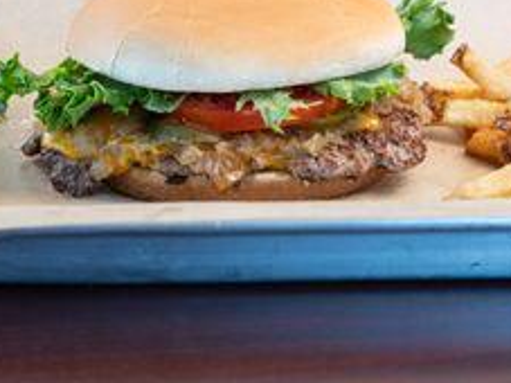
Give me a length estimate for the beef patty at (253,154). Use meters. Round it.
0.12 meters.

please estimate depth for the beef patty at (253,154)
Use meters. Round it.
0.93 meters.

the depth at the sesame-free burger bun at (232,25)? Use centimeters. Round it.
94 centimeters.

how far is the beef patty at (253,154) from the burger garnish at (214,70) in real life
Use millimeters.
29 millimeters.

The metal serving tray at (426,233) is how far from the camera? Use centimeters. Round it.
87 centimeters.

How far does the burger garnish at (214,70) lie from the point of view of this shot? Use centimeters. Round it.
93 centimeters.

